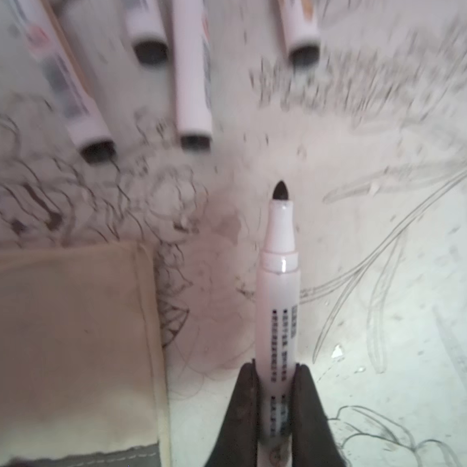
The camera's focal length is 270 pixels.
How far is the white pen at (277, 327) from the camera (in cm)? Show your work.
True size ~ 1.2 cm
Endpoints: (256, 327), (296, 328)
Size in pixels = sqrt((296 - 256)**2 + (328 - 327)**2) = 40 px
Distance = focal length * true size / size in pixels = 270 * 1.2 / 40 = 8.1 cm
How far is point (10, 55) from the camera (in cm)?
11.6
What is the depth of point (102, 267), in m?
0.12
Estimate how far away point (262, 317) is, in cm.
7.9
